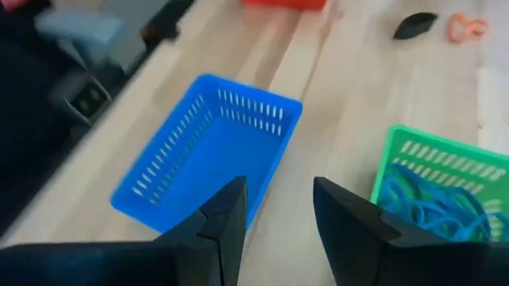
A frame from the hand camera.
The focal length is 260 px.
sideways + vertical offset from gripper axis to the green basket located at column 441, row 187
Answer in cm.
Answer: The gripper should go 16.2 centimetres to the right and 6.6 centimetres down.
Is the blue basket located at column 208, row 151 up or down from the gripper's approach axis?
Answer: To aim directly at the blue basket located at column 208, row 151, the end effector must shift, in its own frame, down.
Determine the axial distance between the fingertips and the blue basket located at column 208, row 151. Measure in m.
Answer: Estimated 0.167 metres.
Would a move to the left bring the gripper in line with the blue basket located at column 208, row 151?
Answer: yes
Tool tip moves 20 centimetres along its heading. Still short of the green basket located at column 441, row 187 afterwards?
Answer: no
